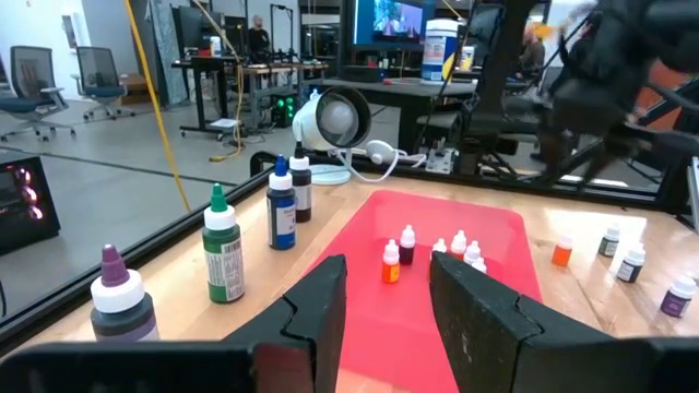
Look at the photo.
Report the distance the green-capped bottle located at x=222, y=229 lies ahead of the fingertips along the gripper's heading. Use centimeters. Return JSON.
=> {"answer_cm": 19.4}
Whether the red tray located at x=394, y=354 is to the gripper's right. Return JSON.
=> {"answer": true}
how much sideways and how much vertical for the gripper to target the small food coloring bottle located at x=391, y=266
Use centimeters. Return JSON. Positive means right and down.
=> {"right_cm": 3.1, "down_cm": 14.0}
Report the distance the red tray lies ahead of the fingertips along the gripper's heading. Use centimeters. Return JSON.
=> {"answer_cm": 11.2}
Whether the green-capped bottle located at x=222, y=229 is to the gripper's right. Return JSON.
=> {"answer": false}
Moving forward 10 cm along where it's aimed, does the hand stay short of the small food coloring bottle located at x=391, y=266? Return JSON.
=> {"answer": true}
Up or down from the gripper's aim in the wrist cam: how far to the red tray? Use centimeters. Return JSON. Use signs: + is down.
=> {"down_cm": 14.2}
